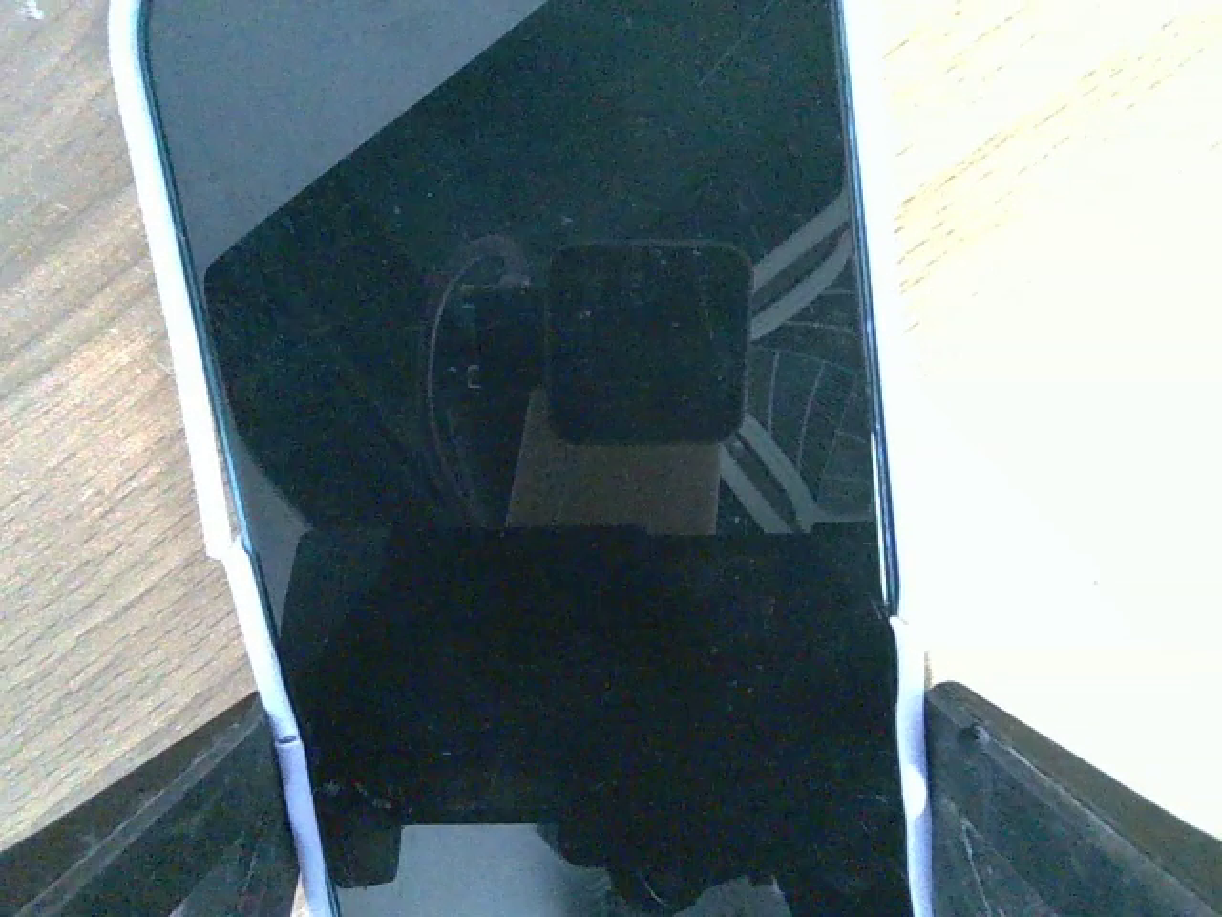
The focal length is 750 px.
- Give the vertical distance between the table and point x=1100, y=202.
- Approximately 0.0 cm.
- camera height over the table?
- Approximately 9.0 cm.
